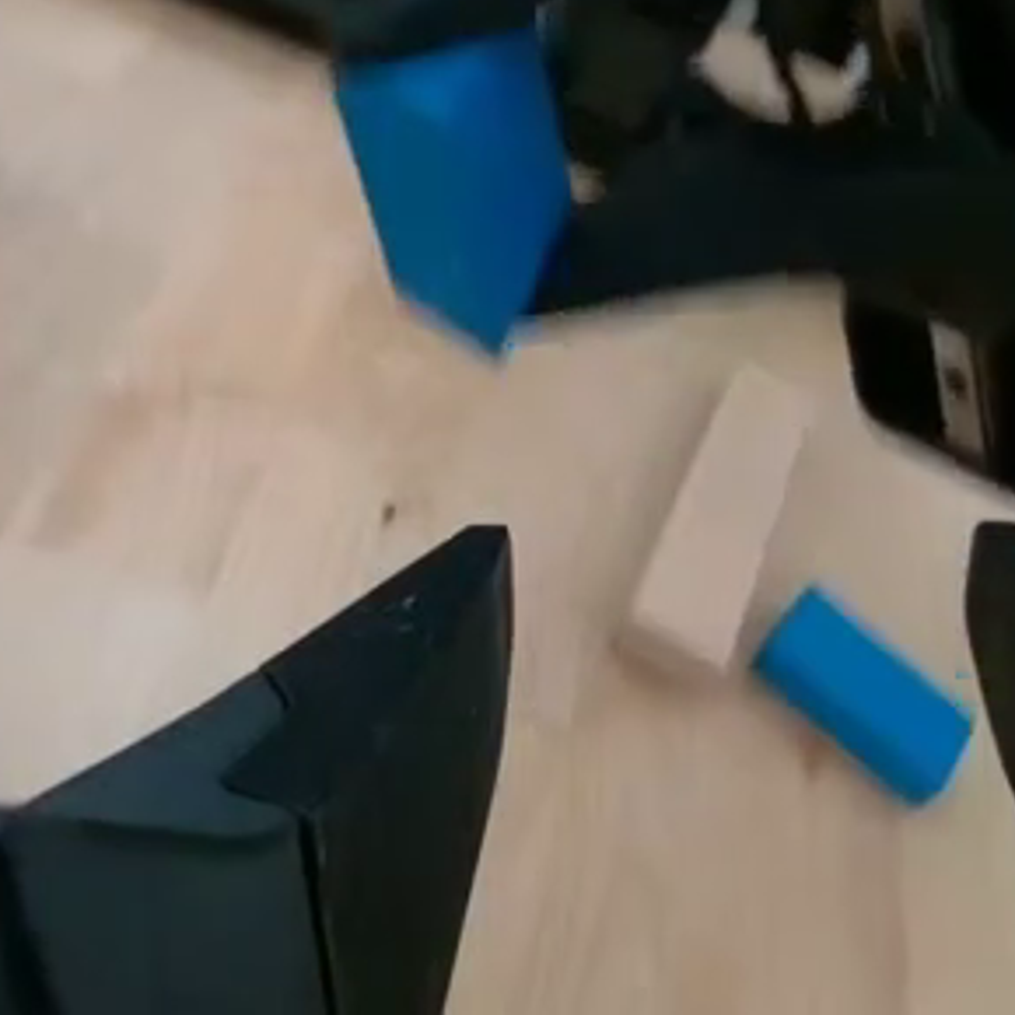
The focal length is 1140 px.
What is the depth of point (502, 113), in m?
0.126
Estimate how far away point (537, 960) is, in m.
0.238
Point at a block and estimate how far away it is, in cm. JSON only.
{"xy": [453, 176], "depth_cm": 12.2}
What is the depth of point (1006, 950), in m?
0.285
